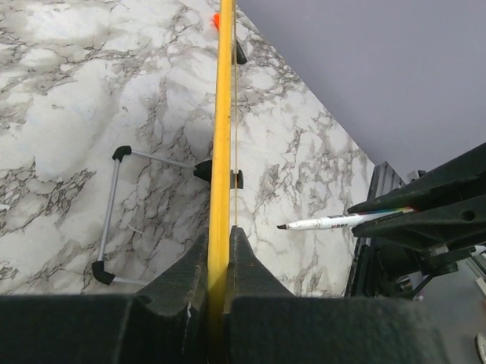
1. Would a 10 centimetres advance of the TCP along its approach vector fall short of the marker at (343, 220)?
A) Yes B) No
B
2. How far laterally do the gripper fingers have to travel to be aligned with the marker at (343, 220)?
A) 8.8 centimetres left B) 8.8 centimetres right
B
